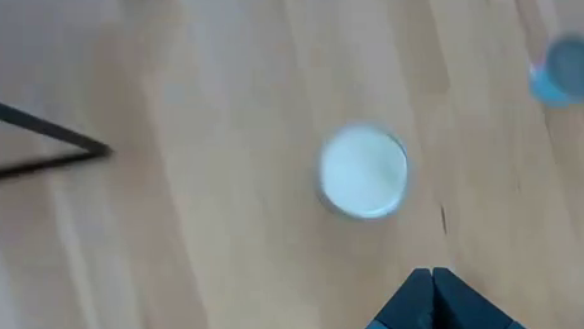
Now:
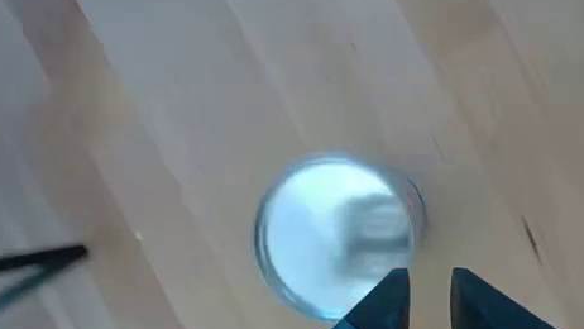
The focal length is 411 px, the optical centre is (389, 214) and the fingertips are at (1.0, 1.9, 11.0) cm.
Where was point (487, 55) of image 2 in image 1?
[441, 103]
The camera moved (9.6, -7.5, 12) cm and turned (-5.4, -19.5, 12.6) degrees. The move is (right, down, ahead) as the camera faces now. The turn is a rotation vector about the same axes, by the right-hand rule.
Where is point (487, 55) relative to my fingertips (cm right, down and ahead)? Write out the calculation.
Same point in image 1: (441, 103)
Lens distortion: small
With the camera's turn undone = (441, 103) rotated by (5.4, 19.5, -12.6) degrees = (564, 20)
Parallax in x = 564 - 487 = 77 px
Pixels from centre = 564 - 389 = 175 px
Depth = (focal length × move right - pixels from centre × move ahead) / parallax = (411 × 9.6 - 175 × 12) / 77 = (3945.6 - 2100) / 77 = 1845.6 / 77 = 24.0 cm
Right of the camera = (x - centre x) × depth / focal length = (487 - 389) × 24.0 / 411 = 5.7 cm
Down from the camera = (y - centre y) × depth / focal length = (55 - 214) × 24.0 / 411 = -9.3 cm
From the fingertips = (right, down, depth) - fingertips = (5.7, -9.3, 24.0) - (1.0, 1.9, 11.0) = (4.7, -11.2, 13.0) cm
Between the fingers? no
